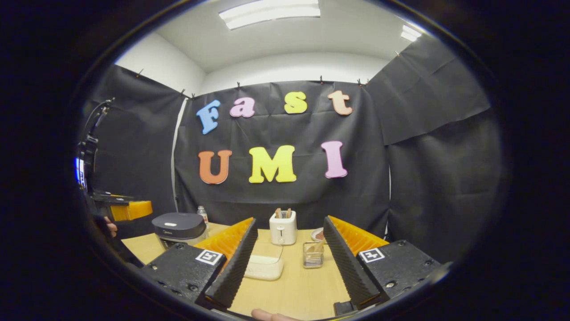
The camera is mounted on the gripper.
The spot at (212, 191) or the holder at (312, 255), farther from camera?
The spot at (212, 191).
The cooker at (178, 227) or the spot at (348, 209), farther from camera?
The spot at (348, 209).
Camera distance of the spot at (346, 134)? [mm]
1039 mm.
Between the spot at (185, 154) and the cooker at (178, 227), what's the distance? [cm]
92.8 cm.
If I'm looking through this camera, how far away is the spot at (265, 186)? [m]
1.049 m.
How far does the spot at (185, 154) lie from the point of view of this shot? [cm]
107.4 cm.
